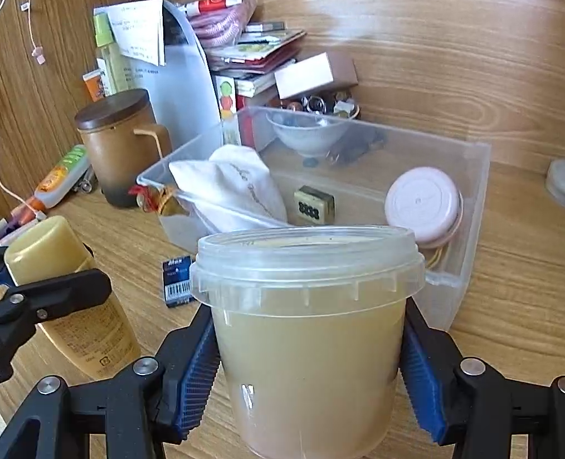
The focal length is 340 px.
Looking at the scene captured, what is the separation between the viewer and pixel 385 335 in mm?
79

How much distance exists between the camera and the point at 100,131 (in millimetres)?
302

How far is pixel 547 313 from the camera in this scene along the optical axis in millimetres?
203

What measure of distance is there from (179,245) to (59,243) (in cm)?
17.3

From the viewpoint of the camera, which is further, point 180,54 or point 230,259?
point 180,54

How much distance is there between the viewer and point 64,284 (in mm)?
133

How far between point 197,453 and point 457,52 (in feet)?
1.424

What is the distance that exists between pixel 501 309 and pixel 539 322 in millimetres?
35

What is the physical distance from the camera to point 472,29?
28.3 centimetres

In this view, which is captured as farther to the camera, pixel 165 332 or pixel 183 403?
pixel 165 332

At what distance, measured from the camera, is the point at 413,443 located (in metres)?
0.160

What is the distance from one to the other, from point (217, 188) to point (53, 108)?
356 millimetres

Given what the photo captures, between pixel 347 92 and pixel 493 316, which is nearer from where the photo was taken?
pixel 493 316

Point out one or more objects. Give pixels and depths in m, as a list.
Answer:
- small bowl (308,131): 0.350 m
- bottle (91,336): 0.156 m

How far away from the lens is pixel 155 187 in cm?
24.6

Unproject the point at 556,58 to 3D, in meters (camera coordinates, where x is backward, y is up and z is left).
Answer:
(-0.245, 0.181, -0.291)

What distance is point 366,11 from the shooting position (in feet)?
1.094

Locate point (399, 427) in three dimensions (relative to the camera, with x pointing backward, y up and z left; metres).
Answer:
(-0.169, -0.117, -0.066)
